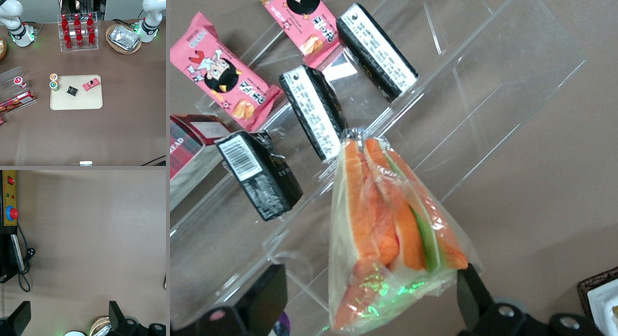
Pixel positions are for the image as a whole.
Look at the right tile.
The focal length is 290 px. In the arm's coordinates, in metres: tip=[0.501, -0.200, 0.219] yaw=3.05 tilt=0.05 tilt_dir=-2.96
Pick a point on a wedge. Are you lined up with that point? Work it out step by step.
Wedge: at (389, 245)
Spot straight below the gripper: (374, 266)
Gap right in the picture: about 0.008 m
Gap up in the picture: about 0.019 m
Picture right, in the arm's axes = (cos(yaw), sin(yaw)) = (cos(3.05), sin(3.05)) = (-0.996, 0.091)
Picture up, in the arm's axes = (-sin(yaw), cos(yaw)) = (-0.091, -0.996)
Move = gap right * picture right + gap up * picture up = 0.008 * (-0.996, 0.091) + 0.019 * (-0.091, -0.996) = (-0.010, -0.018) m
Goal = tip + move = (0.501, -0.200) + (-0.010, -0.018) = (0.491, -0.218) m
Length of the move = sqrt((-0.010)^2 + (-0.018)^2) = 0.021 m
Lined up (within 0.02 m)? 0.021 >= 0.02, so no
